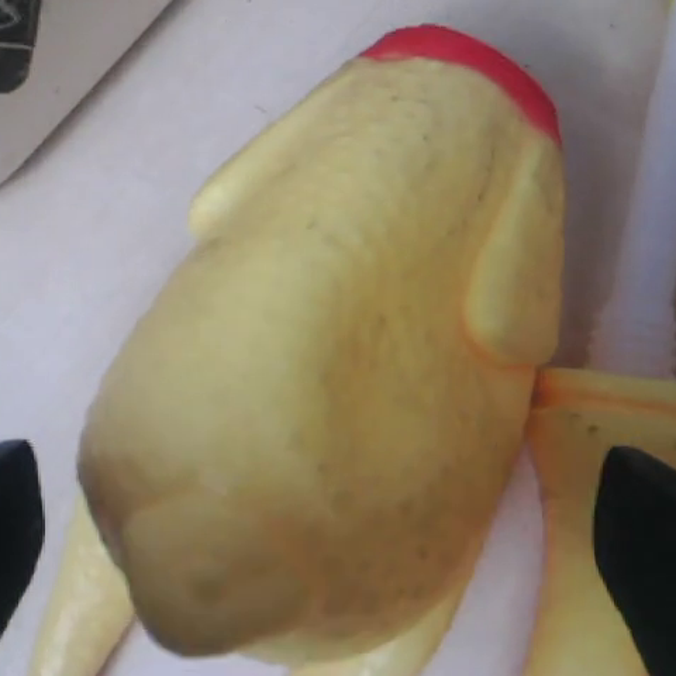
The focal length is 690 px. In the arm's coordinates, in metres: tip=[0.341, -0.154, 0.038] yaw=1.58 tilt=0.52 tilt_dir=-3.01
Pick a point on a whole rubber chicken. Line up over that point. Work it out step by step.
Whole rubber chicken: at (303, 437)
Spot straight below the gripper: (325, 491)
Error right in the picture ≈ -0.002 m
Error up in the picture ≈ 0.010 m
Picture right, in the arm's axes = (cos(yaw), sin(yaw)) = (cos(1.58), sin(1.58)) = (-0.009, 1.000)
Picture up, in the arm's axes = (-sin(yaw), cos(yaw)) = (-1.000, -0.009)
Move = error right × picture right + error up × picture up = -0.002 × (-0.009, 1.000) + 0.010 × (-1.000, -0.009) = (-0.010, -0.002) m
Target = tip + move = (0.341, -0.154) + (-0.010, -0.002) = (0.331, -0.156) m
Length of the move = √((-0.010)² + (-0.002)²) = 0.010 m
Lined up to begin with (within 0.02 m)? 0.010 < 0.02, so yes
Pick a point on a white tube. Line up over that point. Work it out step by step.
White tube: at (634, 334)
Spot straight below the gripper: (325, 491)
Error right in the picture ≈ 0.064 m
Error up in the picture ≈ 0.030 m
Picture right, in the arm's axes = (cos(yaw), sin(yaw)) = (cos(1.58), sin(1.58)) = (-0.009, 1.000)
Picture up, in the arm's axes = (-sin(yaw), cos(yaw)) = (-1.000, -0.009)
Move = error right × picture right + error up × picture up = 0.064 × (-0.009, 1.000) + 0.030 × (-1.000, -0.009) = (-0.031, 0.064) m
Target = tip + move = (0.341, -0.154) + (-0.031, 0.064) = (0.310, -0.090) m
Length of the move = √((-0.031)² + 0.064²) = 0.071 m
Lined up to begin with (within 0.02 m)? 0.071 ≥ 0.02, so no
